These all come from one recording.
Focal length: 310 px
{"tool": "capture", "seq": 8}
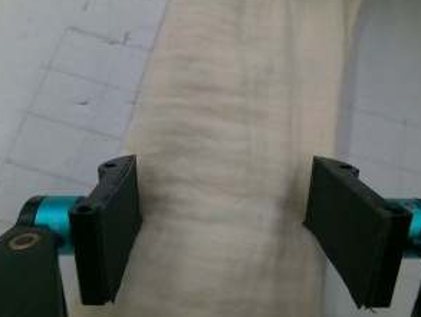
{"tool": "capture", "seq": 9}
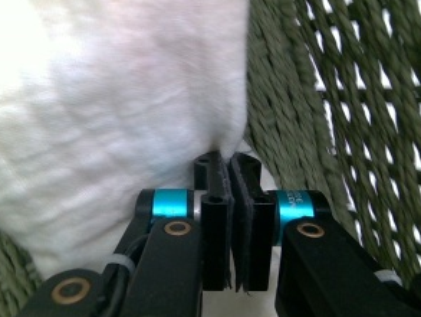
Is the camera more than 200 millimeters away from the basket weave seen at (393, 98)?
no

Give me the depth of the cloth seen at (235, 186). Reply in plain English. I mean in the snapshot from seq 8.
In camera coordinates, the cloth seen at (235, 186) has a depth of 95 millimeters.

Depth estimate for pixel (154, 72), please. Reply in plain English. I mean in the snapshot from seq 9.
The camera is separated from pixel (154, 72) by 88 millimeters.

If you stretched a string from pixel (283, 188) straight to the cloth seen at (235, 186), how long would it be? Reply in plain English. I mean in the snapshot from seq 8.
Taking depth into account, pixel (283, 188) and the cloth seen at (235, 186) are 16 millimeters apart.

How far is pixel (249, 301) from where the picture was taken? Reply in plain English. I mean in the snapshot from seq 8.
Relative to the camera, pixel (249, 301) sits at a depth of 94 millimeters.

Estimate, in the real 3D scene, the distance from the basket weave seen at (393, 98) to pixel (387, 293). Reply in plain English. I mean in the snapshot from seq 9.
The estimated distance from pixel (387, 293) to the basket weave seen at (393, 98) is 62 millimeters.

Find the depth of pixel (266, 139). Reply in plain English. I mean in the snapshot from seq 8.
Pixel (266, 139) has a depth from the camera of 102 millimeters.

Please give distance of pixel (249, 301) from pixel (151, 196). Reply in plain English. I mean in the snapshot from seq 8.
Going straight from pixel (249, 301) to pixel (151, 196) covers 43 millimeters.

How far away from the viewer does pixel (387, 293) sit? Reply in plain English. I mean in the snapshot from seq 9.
Looking through the camera, pixel (387, 293) is about 55 millimeters away.

